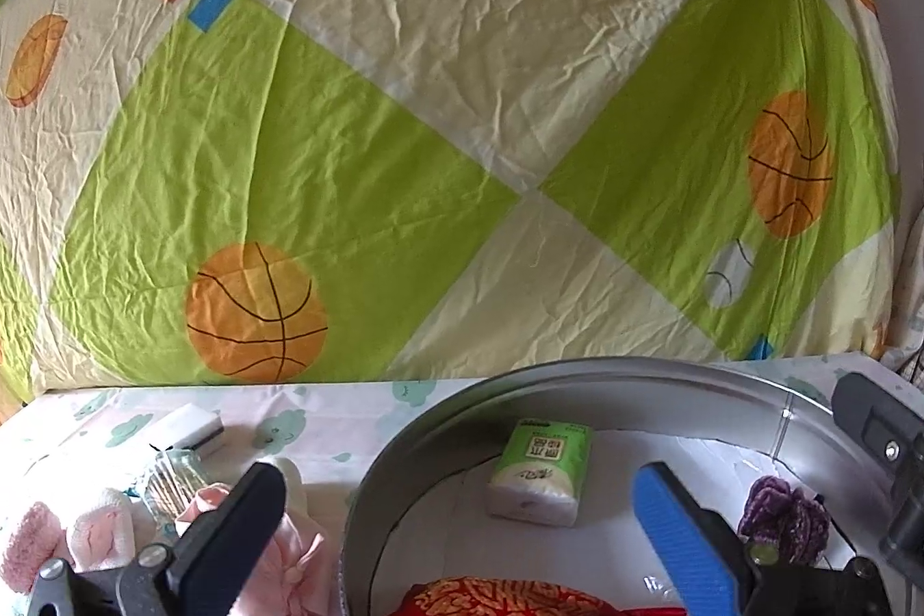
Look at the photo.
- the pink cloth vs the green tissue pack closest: the pink cloth
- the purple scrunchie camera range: 14.9 cm
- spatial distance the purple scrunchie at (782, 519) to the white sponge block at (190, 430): 39.8 cm
